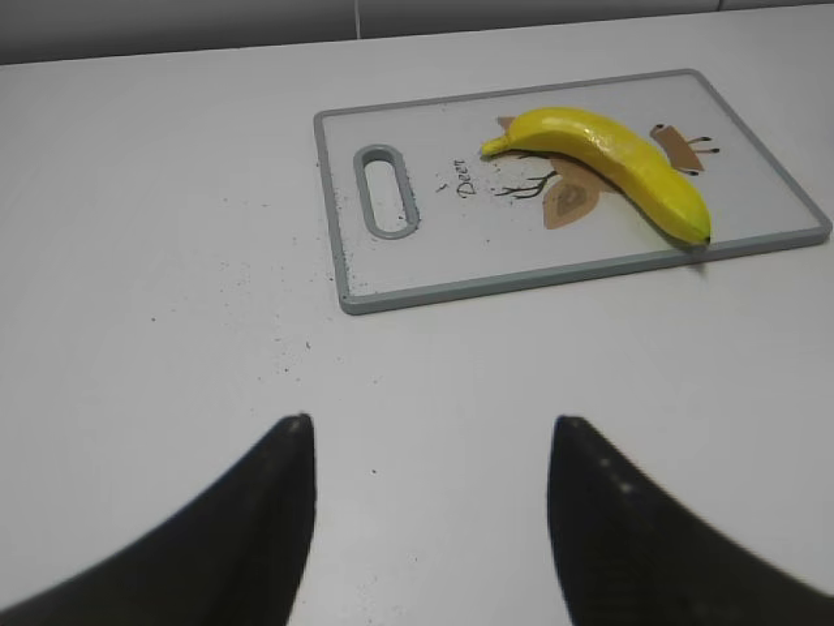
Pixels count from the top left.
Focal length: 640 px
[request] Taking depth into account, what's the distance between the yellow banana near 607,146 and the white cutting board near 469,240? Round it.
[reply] Approx. 13 cm
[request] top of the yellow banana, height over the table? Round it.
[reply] Approx. 4 cm
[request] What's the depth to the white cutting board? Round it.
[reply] Approx. 46 cm
